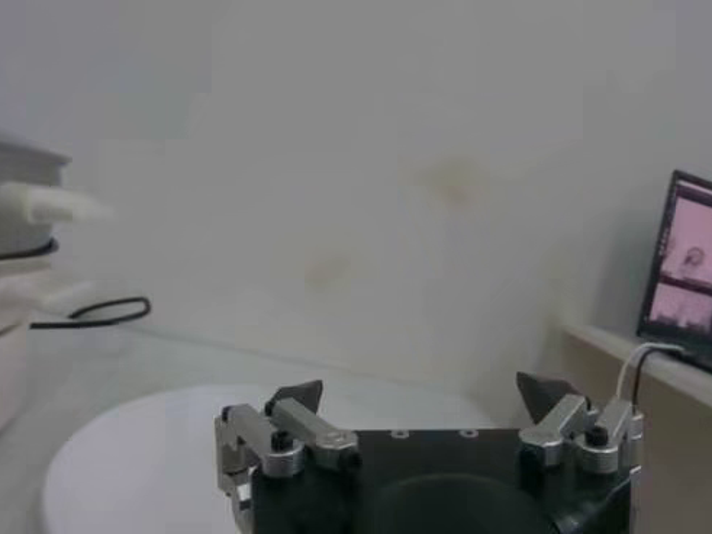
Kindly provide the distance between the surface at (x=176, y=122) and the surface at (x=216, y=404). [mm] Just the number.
413

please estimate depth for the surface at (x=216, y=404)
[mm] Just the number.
484

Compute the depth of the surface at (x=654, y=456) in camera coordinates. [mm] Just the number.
798

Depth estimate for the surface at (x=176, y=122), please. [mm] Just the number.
695

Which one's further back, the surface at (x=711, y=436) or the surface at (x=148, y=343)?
surface at (x=711, y=436)

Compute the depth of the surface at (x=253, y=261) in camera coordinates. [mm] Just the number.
716

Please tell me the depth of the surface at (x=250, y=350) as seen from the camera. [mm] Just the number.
719

